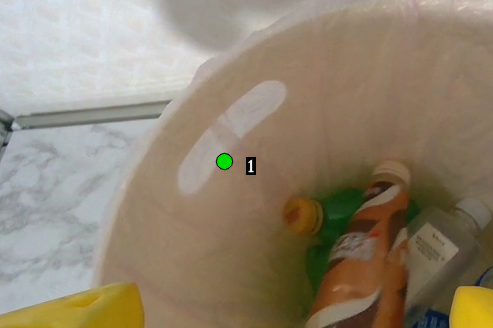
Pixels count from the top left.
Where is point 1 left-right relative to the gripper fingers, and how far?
45 millimetres to the left.

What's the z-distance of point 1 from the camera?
244 millimetres.

